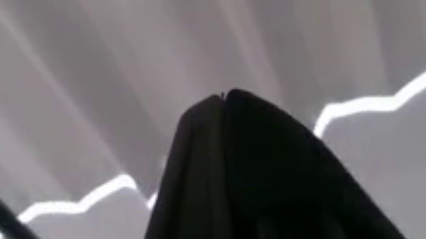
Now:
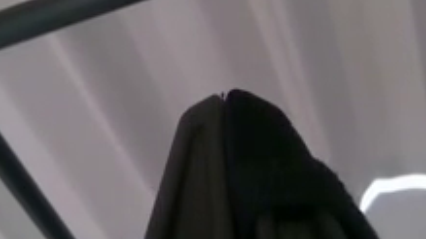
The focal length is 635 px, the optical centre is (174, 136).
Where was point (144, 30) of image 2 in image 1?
out of view
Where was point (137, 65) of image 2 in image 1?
[73, 3]
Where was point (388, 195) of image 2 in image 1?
[340, 119]
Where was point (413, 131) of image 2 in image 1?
[362, 52]
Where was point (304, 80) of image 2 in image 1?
[249, 7]
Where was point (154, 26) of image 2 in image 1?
out of view
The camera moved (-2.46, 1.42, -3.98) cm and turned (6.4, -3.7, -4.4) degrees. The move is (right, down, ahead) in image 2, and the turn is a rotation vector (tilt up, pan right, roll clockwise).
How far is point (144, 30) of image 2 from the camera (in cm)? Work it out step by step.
In image 1: out of view, so can't triangulate
Depth: about 124.3 cm
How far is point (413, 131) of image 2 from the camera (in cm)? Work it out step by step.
In image 1: (362, 52)
Lens distortion: small
Corrected for the turn = (362, 52) rotated by (-6.4, 3.7, 4.4) degrees = (409, 139)
Parallax in y = 139 - 131 = 8 px, too small to triangulate
Depth: about 141.7 cm
